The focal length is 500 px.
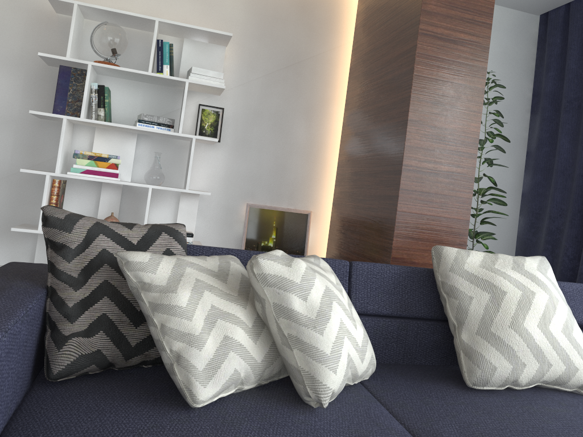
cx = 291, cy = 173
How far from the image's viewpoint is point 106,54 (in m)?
3.23

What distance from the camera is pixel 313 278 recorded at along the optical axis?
1301 millimetres

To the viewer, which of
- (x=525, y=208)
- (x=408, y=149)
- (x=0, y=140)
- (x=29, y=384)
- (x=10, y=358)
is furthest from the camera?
(x=525, y=208)

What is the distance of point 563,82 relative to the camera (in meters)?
3.92

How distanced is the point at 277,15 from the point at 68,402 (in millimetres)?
3204

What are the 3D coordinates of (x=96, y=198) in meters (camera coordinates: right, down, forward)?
(-1.33, 0.17, 3.43)

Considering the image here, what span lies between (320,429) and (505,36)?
3876mm

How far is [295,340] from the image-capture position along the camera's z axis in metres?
1.19

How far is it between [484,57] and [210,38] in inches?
70.5

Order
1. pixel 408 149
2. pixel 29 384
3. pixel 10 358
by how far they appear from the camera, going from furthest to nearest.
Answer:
pixel 408 149, pixel 29 384, pixel 10 358

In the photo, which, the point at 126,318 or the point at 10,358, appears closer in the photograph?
the point at 10,358

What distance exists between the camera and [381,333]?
1.61m

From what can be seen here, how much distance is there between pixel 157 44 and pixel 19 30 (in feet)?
3.02

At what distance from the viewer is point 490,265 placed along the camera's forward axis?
64.1 inches

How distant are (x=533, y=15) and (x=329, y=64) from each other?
1.82m

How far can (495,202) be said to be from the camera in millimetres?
3451

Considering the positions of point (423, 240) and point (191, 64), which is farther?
point (191, 64)

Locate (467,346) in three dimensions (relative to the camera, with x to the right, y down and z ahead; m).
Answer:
(0.51, 0.50, 1.45)

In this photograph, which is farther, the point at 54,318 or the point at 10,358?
the point at 54,318

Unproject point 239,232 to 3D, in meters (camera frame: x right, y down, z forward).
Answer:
(-0.38, 0.43, 3.67)

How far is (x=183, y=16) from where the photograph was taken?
11.8ft

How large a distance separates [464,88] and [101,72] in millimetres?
2302

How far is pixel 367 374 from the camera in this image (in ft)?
4.56
